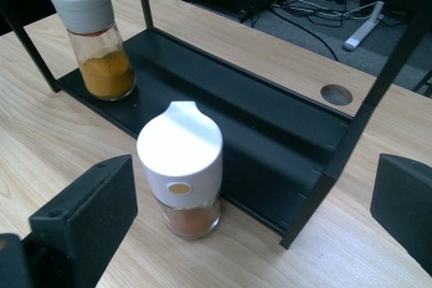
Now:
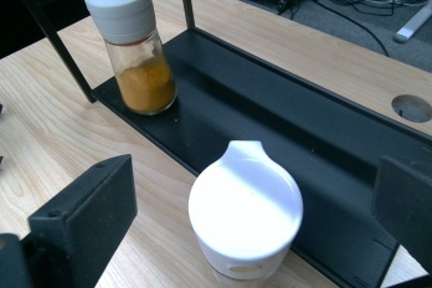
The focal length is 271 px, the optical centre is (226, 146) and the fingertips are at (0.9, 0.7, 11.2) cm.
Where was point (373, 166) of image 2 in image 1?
[301, 139]
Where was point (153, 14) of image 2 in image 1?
[111, 8]
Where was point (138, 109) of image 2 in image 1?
[100, 96]
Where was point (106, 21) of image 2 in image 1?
[69, 13]
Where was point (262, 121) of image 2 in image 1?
[211, 105]
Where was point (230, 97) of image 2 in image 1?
[184, 86]
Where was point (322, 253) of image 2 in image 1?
[255, 203]
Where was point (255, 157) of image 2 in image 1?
[190, 111]
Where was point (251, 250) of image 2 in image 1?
[184, 170]
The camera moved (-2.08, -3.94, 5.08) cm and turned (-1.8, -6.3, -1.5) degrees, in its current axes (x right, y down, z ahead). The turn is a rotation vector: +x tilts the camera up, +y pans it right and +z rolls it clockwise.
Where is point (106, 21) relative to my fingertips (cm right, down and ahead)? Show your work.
Match in image 1: (69, 13)
Lens distortion: small
Corrected for the turn = (69, 13) rotated by (1.8, 6.3, 1.5) degrees = (108, 6)
Disparity in y = 6 - 21 = -15 px
Pixels from centre = 6 - 146 = -140 px
Depth = (focal length * move down - pixels from centre * move ahead) / disparity = (271 * (-3.94) - (-140) * 5.08) / (-15) = (-1067.74 - (-711.2)) / (-15) = -356.54 / (-15) = 23.8 cm
Right of the camera = (x - centre x) * depth / focal length = (106 - 226) * 23.8 / 271 = -10.5 cm
Down from the camera = (y - centre y) * depth / focal length = (21 - 146) * 23.8 / 271 = -11.0 cm
Offset = (right, down, depth) - fingertips = (-10.5, -11.0, 23.8) - (0.9, 0.7, 11.2) = (-11.4, -11.7, 12.6) cm
Between the fingers? no
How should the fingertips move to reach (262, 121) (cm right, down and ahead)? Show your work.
Match in image 1: (211, 105)
Lens distortion: small
Corrected for the turn = (211, 105) rotated by (1.8, 6.3, 1.5) degrees = (242, 96)
Disparity in y = 96 - 121 = -25 px
Pixels from centre = 96 - 146 = -50 px
Depth = (focal length * move down - pixels from centre * move ahead) / disparity = (271 * (-3.94) - (-50) * 5.08) / (-25) = (-1067.74 - (-254)) / (-25) = -813.74 / (-25) = 32.5 cm
Right of the camera = (x - centre x) * depth / focal length = (262 - 226) * 32.5 / 271 = 4.3 cm
Down from the camera = (y - centre y) * depth / focal length = (121 - 146) * 32.5 / 271 = -3.0 cm
Offset = (right, down, depth) - fingertips = (4.3, -3.0, 32.5) - (0.9, 0.7, 11.2) = (3.4, -3.7, 21.3) cm
Between the fingers? no
